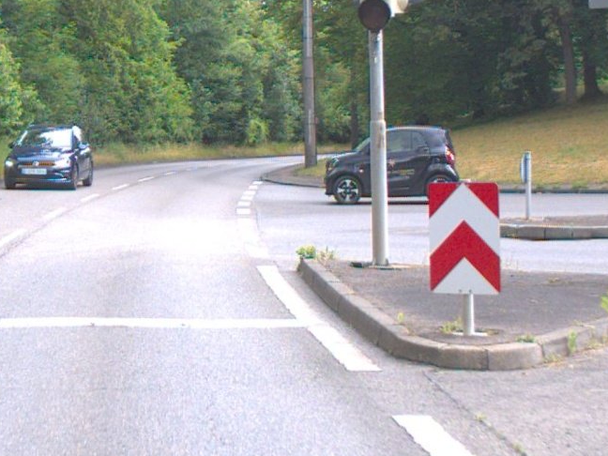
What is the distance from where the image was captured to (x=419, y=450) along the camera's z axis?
7.72 metres

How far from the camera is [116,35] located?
6681 centimetres

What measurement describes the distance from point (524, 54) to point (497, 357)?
40088mm

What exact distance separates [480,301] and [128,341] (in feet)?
10.3

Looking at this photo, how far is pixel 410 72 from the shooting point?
180 ft

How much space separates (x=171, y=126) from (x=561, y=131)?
3724 cm

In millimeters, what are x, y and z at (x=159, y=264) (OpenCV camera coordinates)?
(-1703, 410, 17837)

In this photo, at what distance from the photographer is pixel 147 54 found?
73.0 metres

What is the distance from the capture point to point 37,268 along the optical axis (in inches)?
670

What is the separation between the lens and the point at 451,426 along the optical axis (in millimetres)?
8400

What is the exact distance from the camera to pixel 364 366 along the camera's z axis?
10.4 m

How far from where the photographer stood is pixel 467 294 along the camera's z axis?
36.0 ft

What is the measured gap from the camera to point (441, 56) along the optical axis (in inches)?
2156

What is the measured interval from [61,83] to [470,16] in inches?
606

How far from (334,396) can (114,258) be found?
9623mm

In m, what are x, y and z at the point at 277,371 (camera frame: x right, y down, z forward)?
(-0.18, 0.91, 10.25)

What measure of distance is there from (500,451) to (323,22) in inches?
1811

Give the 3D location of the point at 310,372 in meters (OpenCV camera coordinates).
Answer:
(0.04, 0.90, 10.19)

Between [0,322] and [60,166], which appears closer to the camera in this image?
[0,322]
